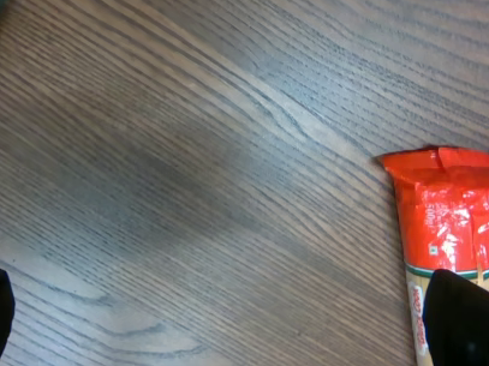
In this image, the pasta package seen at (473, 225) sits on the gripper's right.
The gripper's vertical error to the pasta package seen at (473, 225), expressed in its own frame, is 0.064 m down.
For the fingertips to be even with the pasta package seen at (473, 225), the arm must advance 0.113 m.
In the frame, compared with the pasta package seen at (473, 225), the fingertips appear lower.
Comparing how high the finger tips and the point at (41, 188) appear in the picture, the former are lower.
